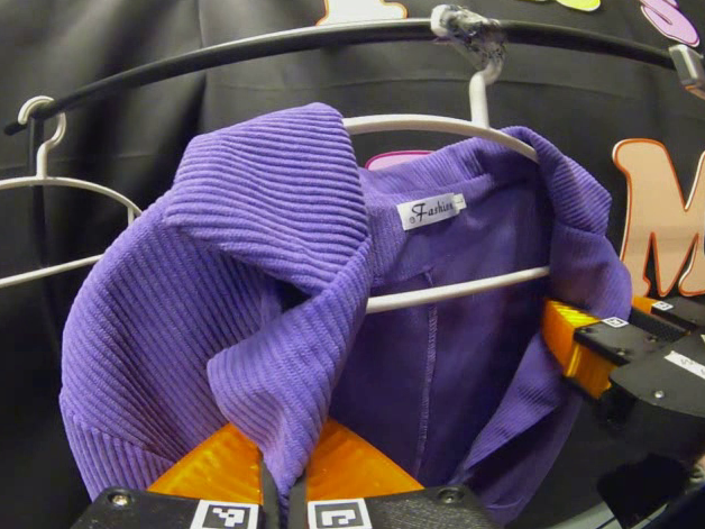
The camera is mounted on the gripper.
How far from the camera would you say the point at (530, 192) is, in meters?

Approx. 0.223 m

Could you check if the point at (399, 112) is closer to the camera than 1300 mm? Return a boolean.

True

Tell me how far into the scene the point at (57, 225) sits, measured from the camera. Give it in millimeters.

Approx. 354 mm

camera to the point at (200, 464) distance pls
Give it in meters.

Approx. 0.086 m

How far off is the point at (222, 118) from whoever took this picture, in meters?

Approx. 0.585 m

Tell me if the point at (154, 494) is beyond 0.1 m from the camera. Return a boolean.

False

